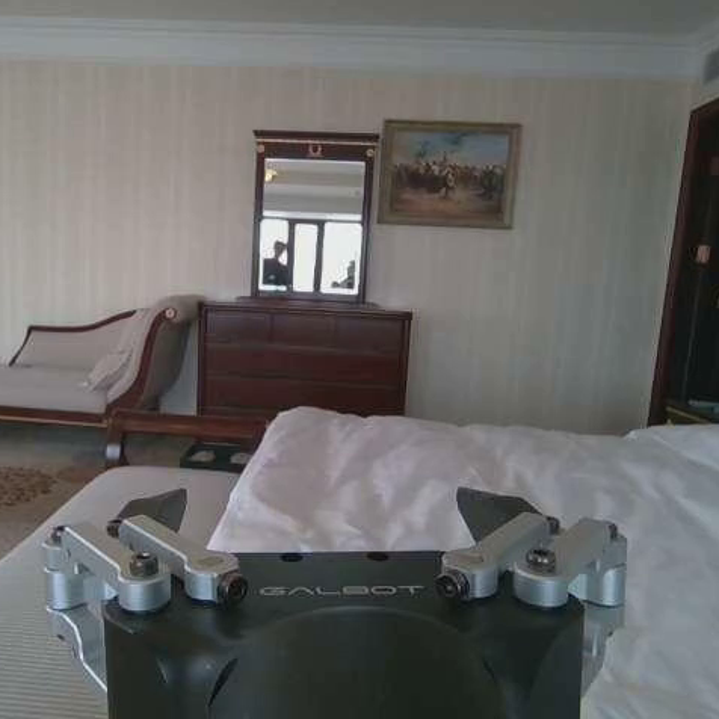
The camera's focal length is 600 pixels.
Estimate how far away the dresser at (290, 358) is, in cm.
324.3
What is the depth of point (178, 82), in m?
3.517
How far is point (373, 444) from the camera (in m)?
1.424
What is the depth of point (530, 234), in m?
3.548
